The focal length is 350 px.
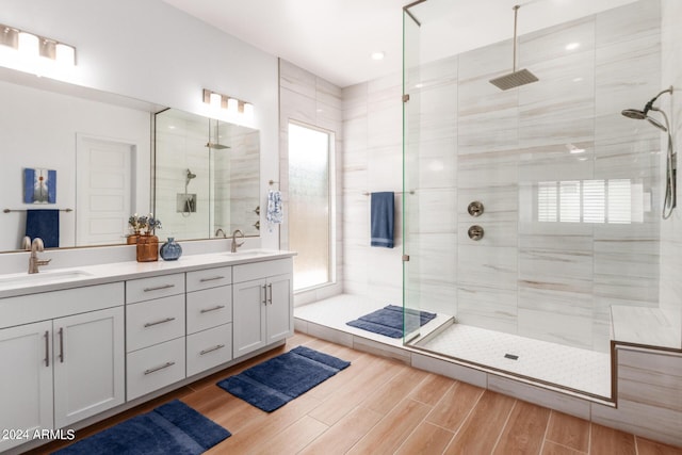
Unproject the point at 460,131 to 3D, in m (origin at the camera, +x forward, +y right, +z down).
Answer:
(3.15, 1.08, -0.87)

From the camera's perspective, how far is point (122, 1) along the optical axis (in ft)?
7.54

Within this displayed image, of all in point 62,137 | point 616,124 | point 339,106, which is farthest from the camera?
point 339,106

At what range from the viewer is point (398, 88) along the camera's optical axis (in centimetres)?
380

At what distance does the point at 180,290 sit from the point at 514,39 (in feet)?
10.3

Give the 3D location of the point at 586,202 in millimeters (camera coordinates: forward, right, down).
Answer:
(2621, 1846, -184)

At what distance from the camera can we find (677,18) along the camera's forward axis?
209 cm

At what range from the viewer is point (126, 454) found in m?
1.59

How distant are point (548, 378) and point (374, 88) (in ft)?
10.6

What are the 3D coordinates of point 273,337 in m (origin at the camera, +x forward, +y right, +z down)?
(2.71, -0.53, 0.85)

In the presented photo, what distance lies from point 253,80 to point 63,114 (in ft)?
5.08

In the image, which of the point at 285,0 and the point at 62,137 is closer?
the point at 62,137

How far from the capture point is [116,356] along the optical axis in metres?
1.83

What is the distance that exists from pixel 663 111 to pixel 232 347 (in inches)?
128

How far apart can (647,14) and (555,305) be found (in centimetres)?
215

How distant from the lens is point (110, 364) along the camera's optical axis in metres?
1.81

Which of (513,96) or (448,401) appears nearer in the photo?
(448,401)

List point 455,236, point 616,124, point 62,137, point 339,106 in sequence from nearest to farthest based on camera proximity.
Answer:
point 62,137, point 616,124, point 455,236, point 339,106

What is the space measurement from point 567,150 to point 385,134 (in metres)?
1.82

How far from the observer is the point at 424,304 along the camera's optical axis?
122 inches

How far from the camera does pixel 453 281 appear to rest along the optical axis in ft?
10.6

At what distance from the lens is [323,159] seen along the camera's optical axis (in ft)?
13.7
